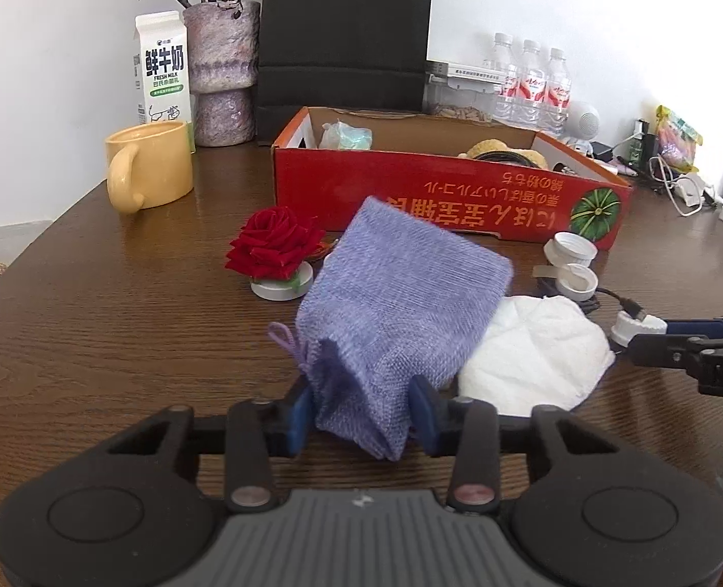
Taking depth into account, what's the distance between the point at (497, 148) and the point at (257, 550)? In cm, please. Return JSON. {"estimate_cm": 44.9}
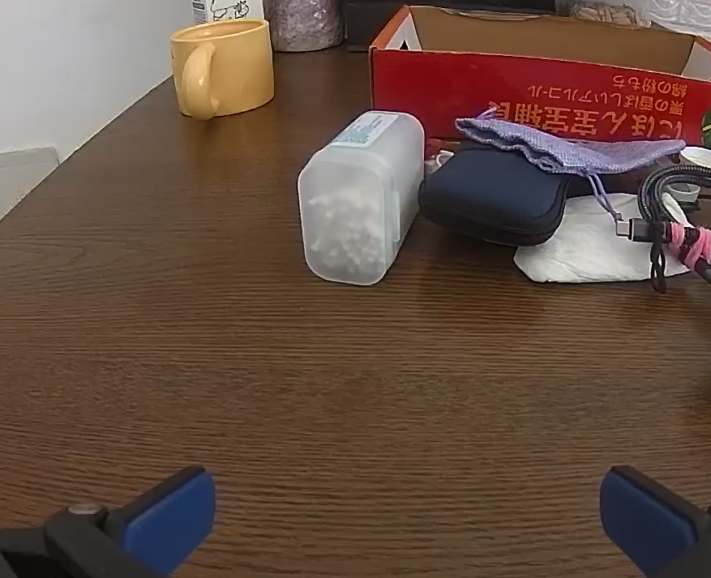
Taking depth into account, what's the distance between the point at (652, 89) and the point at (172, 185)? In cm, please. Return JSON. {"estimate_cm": 36.0}
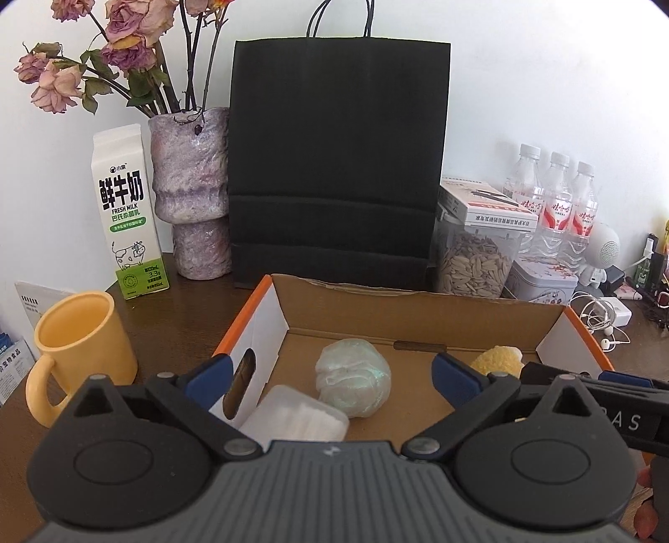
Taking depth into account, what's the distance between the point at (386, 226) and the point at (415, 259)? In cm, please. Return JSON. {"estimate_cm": 5.7}
